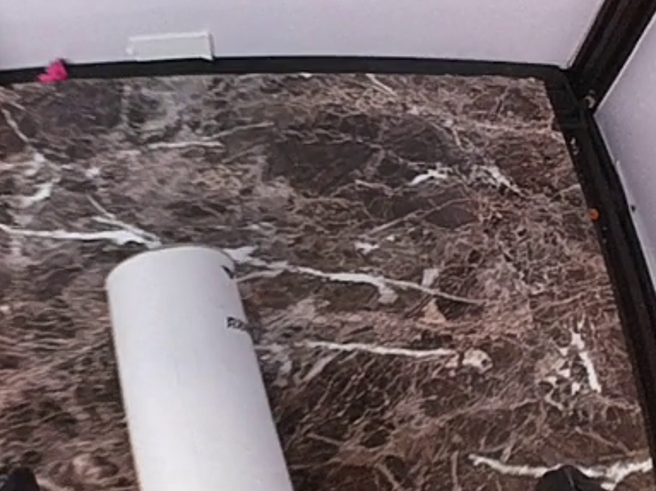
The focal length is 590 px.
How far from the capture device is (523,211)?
37.5 cm

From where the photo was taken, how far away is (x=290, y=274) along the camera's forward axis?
0.34 metres

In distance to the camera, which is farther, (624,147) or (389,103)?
(624,147)

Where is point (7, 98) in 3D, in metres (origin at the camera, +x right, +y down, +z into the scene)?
(-0.236, -0.107, 0.379)

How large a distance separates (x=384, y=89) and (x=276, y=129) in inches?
3.45

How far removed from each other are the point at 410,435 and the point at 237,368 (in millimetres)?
108

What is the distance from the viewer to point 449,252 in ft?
1.17

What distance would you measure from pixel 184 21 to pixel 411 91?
0.576 ft

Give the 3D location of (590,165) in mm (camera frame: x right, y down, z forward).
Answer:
(201, -59, 417)

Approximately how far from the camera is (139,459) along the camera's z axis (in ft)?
0.76

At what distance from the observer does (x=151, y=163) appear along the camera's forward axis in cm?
36.4

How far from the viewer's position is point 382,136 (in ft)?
1.29

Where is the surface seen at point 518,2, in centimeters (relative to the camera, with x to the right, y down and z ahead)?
(14.9, -18.5, 41.1)

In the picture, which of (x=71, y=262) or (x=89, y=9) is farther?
(x=89, y=9)

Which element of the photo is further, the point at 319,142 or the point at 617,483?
the point at 319,142

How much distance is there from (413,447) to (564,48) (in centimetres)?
35.4

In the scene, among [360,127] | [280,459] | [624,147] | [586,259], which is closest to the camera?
[280,459]

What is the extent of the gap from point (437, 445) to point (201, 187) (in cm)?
20.8

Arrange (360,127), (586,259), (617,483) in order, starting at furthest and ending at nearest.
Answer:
(360,127) → (586,259) → (617,483)

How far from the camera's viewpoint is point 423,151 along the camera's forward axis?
39.0 centimetres

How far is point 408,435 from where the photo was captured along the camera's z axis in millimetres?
300

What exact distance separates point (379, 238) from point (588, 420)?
0.17 meters

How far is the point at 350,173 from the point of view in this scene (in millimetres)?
375
